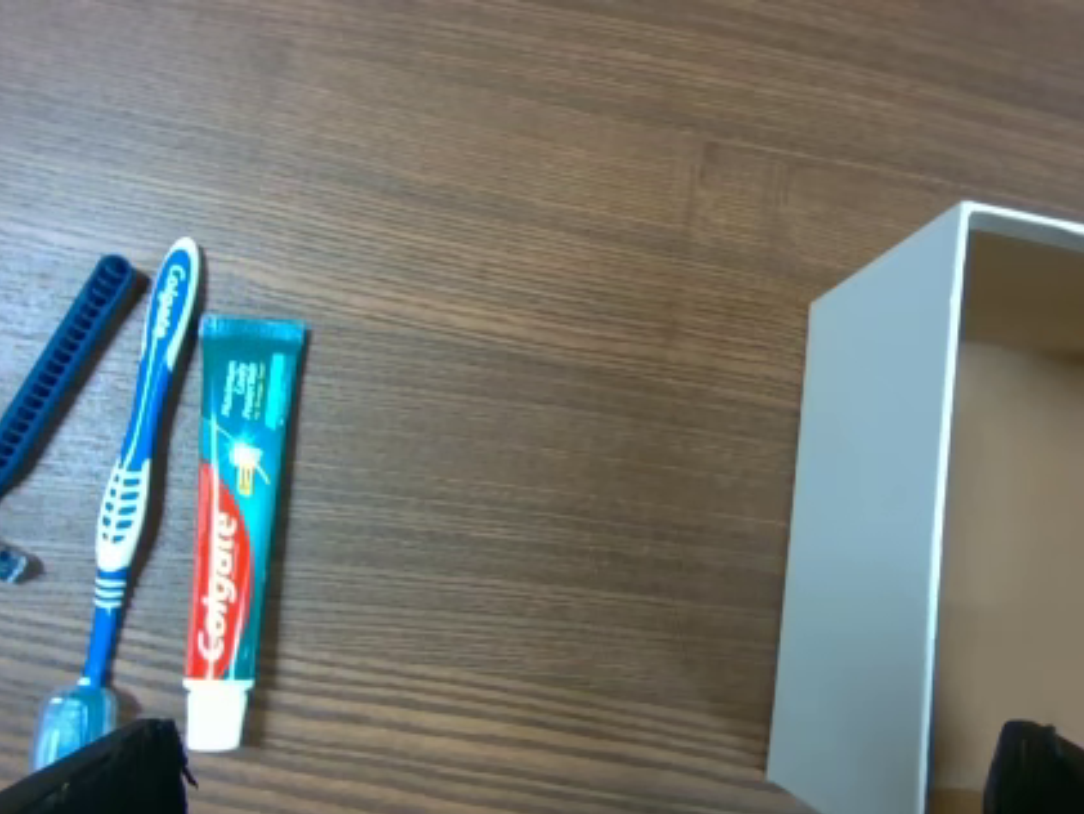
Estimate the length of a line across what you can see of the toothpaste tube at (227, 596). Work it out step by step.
Physical size ≈ 14.2 cm
Opposite edges: (214, 749), (253, 321)
Size in pixels = √((253 - 214)² + (749 - 321)²) = 430 px
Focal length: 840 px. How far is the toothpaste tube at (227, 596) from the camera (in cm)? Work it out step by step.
Depth = focal length · physical size / size in pixels = 840 · 14.2 / 430 = 27.7 cm
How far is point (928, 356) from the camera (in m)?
0.24
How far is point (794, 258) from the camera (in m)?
0.33
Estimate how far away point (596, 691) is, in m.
0.30
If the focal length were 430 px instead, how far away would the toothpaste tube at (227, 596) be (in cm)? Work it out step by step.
Depth = focal length · physical size / size in pixels = 430 · 14.2 / 430 = 14.2 cm
